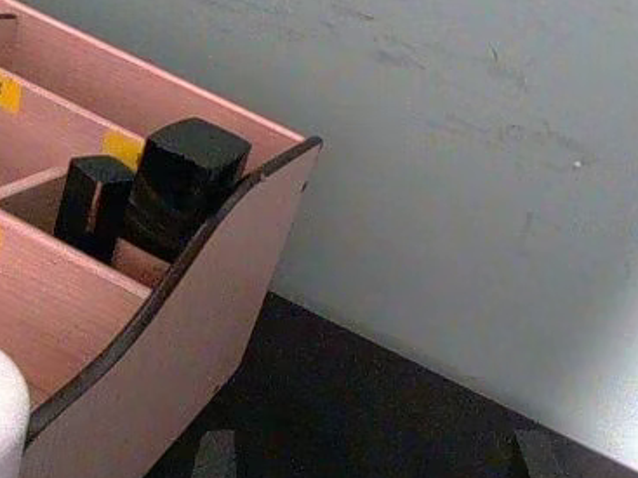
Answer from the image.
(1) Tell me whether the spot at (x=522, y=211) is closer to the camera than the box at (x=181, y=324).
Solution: nope
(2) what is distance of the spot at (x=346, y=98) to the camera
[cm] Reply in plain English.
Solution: It's 40.3 cm away.
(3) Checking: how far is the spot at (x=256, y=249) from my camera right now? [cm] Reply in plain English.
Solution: 29.4 cm from the camera.
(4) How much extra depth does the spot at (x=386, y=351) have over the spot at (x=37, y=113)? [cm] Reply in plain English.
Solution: 14.3 cm behind.
